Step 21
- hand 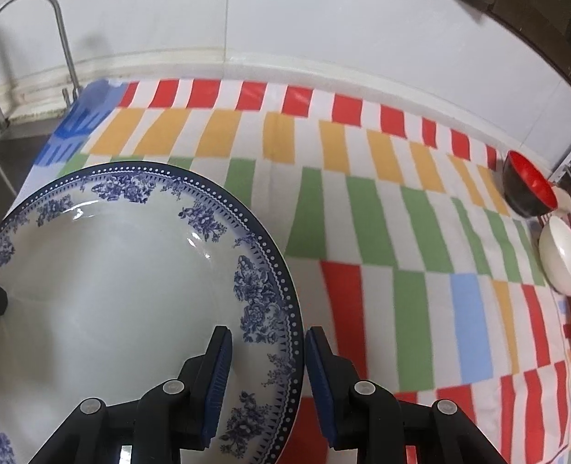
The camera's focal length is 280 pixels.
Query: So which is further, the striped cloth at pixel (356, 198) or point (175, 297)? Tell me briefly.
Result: Probably the striped cloth at pixel (356, 198).
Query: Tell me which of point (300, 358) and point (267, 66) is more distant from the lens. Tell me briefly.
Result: Point (267, 66) lies farther out.
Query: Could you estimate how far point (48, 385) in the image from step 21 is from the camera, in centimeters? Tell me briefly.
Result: Maybe 9.4 cm.
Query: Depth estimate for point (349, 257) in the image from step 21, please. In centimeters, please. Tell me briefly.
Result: Roughly 24.3 cm.
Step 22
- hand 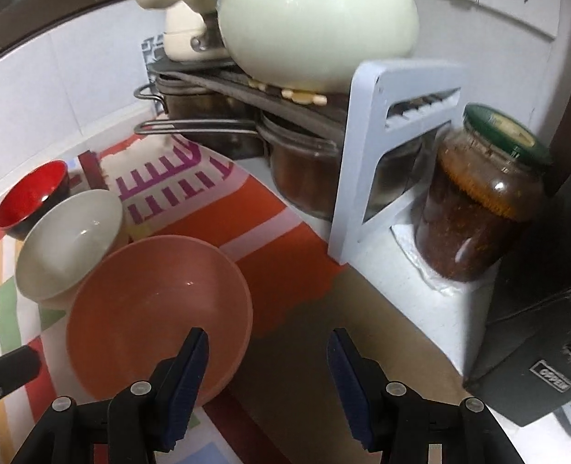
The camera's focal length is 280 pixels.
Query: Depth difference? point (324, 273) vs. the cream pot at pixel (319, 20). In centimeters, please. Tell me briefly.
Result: 11.1 cm farther.
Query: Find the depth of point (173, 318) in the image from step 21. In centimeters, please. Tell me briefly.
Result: The depth is 12.9 cm.
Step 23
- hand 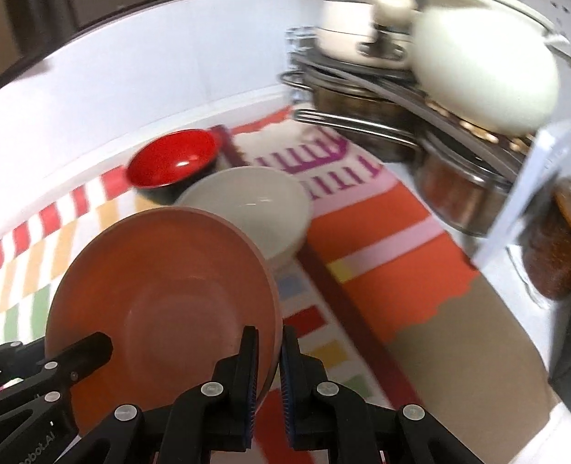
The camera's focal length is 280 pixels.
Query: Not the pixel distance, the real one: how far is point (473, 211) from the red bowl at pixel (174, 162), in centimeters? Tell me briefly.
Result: roughly 37.1 cm
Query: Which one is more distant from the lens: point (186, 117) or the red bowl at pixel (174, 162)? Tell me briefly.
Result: Point (186, 117) is farther.
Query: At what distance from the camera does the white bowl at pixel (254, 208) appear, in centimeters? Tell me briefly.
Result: Approximately 29.2 cm.
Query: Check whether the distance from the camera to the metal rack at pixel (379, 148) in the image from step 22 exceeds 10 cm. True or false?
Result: True
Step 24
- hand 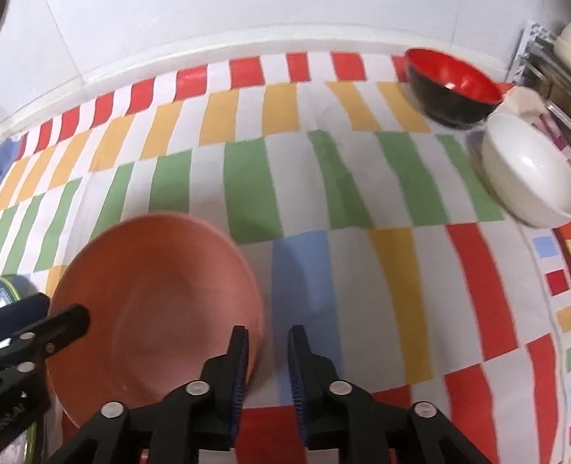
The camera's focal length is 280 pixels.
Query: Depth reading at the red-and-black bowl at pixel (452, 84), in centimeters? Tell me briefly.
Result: Maybe 27.5 cm.
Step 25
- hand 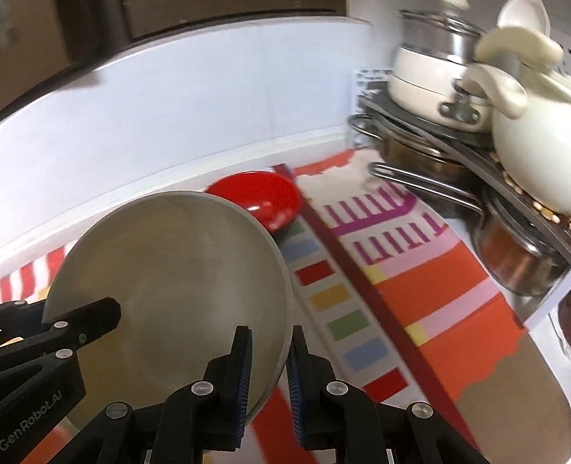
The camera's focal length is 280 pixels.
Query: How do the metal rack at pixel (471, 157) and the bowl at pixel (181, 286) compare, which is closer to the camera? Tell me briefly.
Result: That would be the bowl.
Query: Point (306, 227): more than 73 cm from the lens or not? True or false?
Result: False
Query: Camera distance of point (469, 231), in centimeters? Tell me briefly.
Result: It's roughly 35.1 cm from the lens.
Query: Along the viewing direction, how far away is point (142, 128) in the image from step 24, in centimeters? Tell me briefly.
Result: The depth is 29.0 cm.
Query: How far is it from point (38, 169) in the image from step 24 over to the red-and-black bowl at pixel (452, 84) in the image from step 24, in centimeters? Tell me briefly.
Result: Roughly 56.5 cm in a straight line.
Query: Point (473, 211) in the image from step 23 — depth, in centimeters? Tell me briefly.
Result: The camera is 26.0 cm from point (473, 211) in the image from step 23.
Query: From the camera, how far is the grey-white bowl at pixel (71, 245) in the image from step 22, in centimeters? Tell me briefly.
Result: The depth is 23.5 cm.
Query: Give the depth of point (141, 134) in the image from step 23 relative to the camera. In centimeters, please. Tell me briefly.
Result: About 39.5 cm.
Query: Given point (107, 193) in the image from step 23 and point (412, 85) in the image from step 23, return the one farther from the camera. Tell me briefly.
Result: The more distant is point (107, 193) in the image from step 23.
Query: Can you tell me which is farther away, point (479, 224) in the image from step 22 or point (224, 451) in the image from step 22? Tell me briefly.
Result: I'd go with point (479, 224) in the image from step 22.
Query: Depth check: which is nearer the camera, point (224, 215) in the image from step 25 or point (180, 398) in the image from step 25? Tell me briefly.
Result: The closer one is point (180, 398) in the image from step 25.
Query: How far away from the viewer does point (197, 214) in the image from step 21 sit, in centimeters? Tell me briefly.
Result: About 15.0 cm from the camera.
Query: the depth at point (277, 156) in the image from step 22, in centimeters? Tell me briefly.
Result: About 26.3 cm from the camera.
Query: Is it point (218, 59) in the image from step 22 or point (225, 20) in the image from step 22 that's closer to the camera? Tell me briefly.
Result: Point (225, 20) in the image from step 22 is closest.
